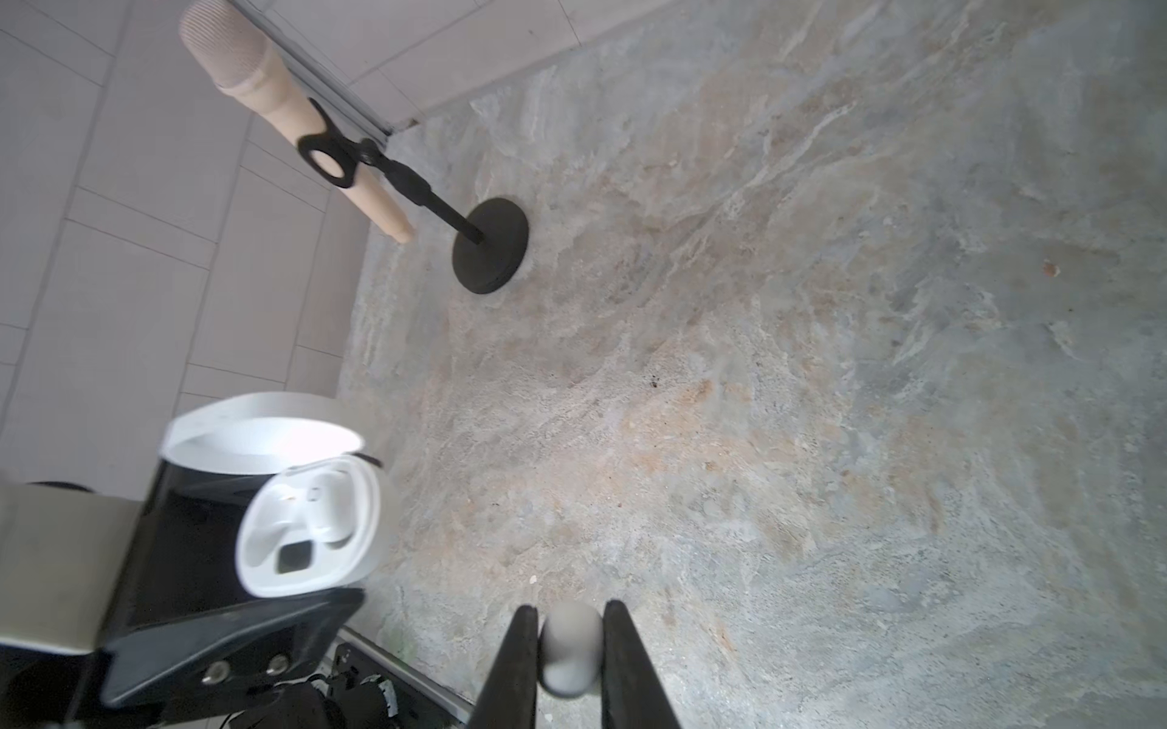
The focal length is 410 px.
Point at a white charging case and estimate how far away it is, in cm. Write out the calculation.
Position in the image: (285, 434)
Edge pixels: (232, 398), (348, 583)
Apparent size = √((348 − 232)² + (583 − 398)²) = 218 px
Physical size ≈ 6.7 cm
Distance = focal length × physical size / apparent size = 410 × 6.7 / 218 = 12.6 cm
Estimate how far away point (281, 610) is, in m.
0.149
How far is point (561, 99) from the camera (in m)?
0.507
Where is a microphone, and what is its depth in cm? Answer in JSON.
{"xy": [228, 47], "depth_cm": 28.0}
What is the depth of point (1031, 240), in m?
0.265
